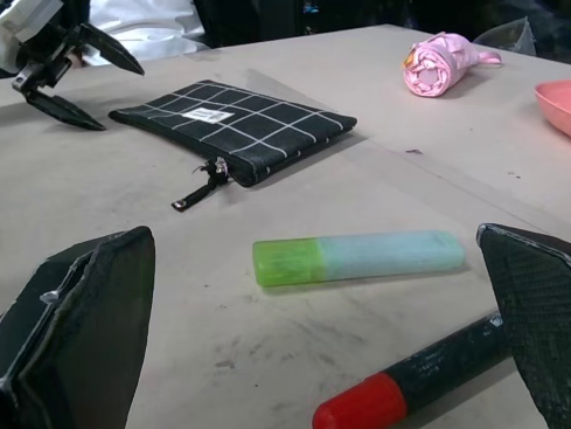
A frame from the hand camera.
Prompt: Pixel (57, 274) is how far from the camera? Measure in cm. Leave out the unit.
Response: 7.0

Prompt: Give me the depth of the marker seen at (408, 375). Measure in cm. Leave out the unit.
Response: 18.2

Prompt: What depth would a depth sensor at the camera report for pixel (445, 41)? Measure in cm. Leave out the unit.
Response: 51.3

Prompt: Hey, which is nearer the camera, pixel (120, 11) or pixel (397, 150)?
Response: pixel (397, 150)

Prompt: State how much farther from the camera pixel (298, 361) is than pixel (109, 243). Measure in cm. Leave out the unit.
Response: 12.4

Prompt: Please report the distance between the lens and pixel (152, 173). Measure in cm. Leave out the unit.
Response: 36.0

